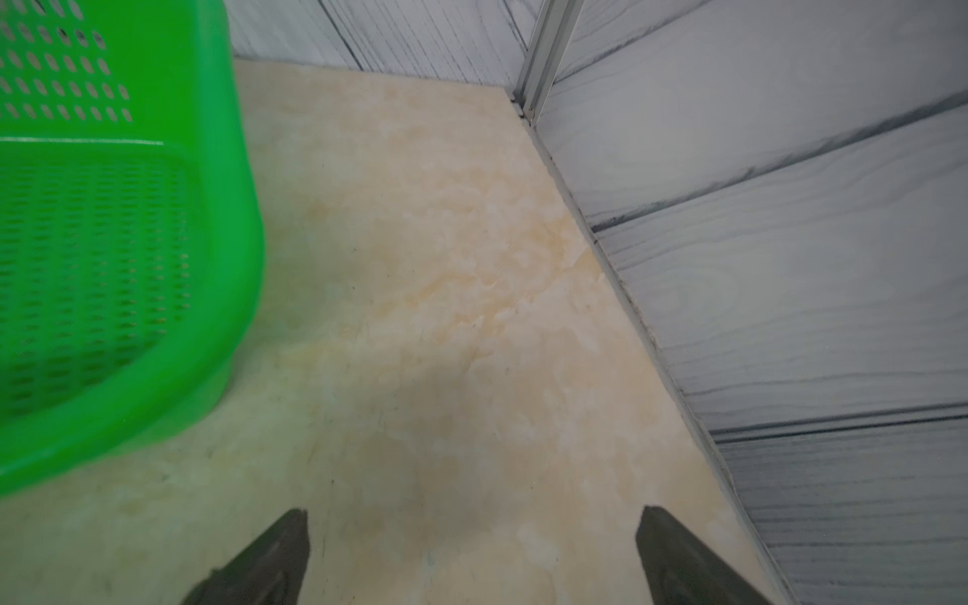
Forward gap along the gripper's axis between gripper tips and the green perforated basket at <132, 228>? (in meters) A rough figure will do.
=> 0.13m
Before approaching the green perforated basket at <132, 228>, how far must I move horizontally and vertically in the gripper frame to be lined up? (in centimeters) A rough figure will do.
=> 20cm left and 5cm up
